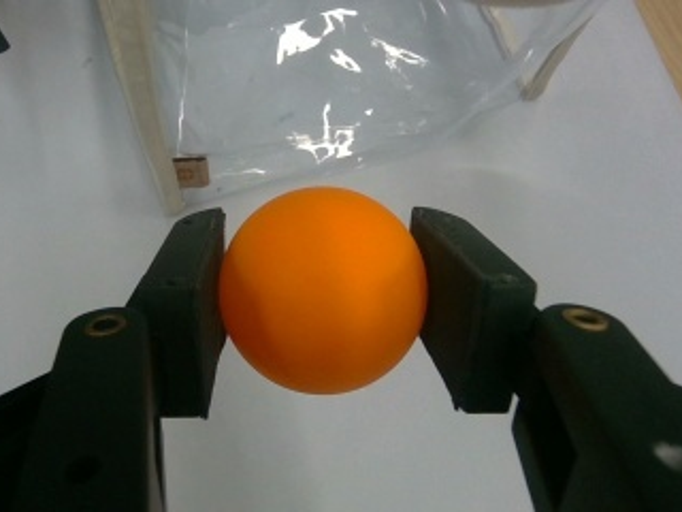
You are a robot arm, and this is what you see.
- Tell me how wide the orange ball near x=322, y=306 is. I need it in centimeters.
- Somewhere near 4.2 cm.
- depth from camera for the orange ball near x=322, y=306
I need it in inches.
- Estimated at 3.3 in.
